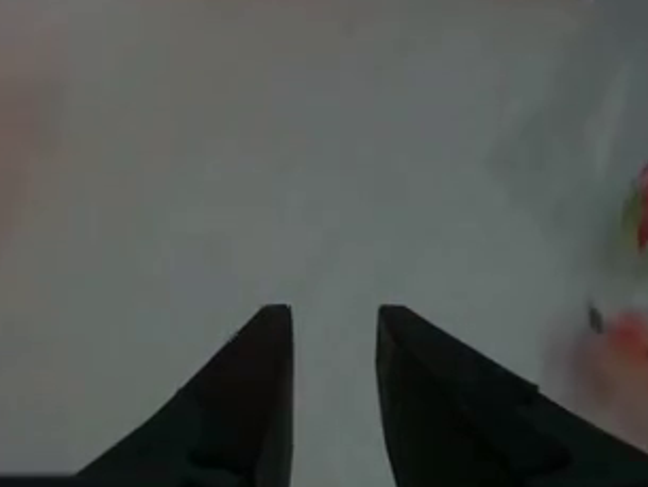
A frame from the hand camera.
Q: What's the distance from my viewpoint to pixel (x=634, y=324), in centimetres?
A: approximately 20.3 centimetres
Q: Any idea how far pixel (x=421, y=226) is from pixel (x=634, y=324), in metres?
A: approximately 0.066 metres
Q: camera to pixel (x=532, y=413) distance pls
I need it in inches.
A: approximately 2.8 inches
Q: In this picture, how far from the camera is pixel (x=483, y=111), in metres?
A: approximately 0.244 metres
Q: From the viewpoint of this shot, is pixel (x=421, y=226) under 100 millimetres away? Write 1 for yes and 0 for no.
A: 0
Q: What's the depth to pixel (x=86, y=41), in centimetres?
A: approximately 23.4 centimetres
